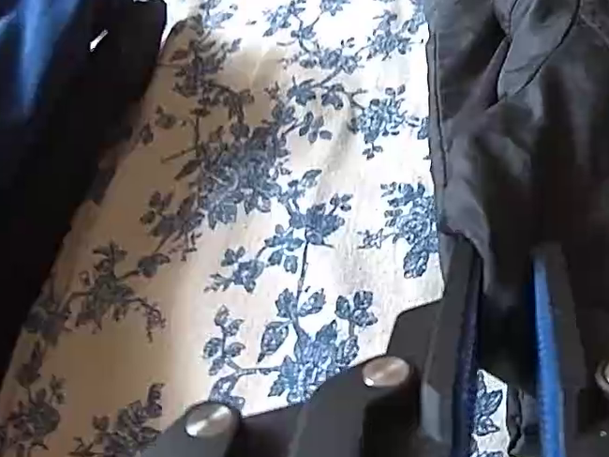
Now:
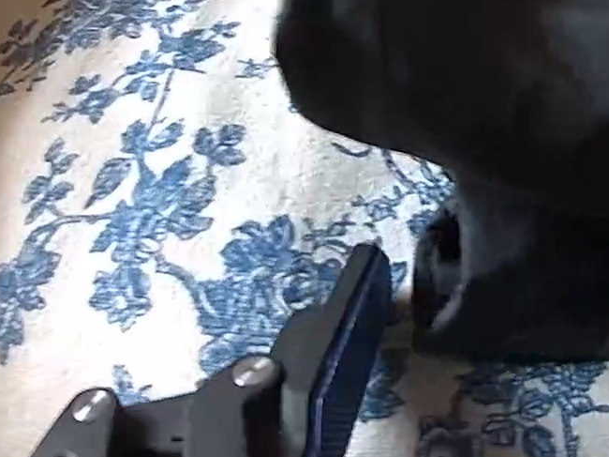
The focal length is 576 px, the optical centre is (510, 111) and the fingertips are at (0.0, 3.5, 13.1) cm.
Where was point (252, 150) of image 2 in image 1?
[381, 312]
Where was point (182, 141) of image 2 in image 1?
[326, 308]
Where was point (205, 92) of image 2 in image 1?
[336, 264]
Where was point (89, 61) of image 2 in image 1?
[232, 235]
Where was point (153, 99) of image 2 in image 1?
[295, 271]
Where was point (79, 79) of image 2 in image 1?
[226, 251]
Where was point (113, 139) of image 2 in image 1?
[269, 306]
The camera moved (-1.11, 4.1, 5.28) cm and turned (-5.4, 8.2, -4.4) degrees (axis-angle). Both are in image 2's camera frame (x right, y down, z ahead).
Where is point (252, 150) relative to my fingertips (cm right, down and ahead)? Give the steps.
Match in image 1: (381, 312)
Lens distortion: too large to triangulate
Estimated depth ≈ 15.0 cm
Right of the camera ≈ -7.3 cm
Down from the camera ≈ 1.1 cm
From the fingertips = (right, down, depth) − fingertips = (-7.3, 1.1, 15.0) − (0.0, 3.5, 13.1) = (-7.3, -2.4, 1.9) cm
Between the fingers? no
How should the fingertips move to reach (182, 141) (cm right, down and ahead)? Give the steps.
Match in image 1: (326, 308)
Lens distortion: too large to triangulate
Estimated depth ≈ 14.5 cm
Right of the camera ≈ -9.4 cm
Down from the camera ≈ 0.9 cm
From the fingertips = (right, down, depth) − fingertips = (-9.4, 0.9, 14.5) − (0.0, 3.5, 13.1) = (-9.4, -2.6, 1.4) cm
Between the fingers? no
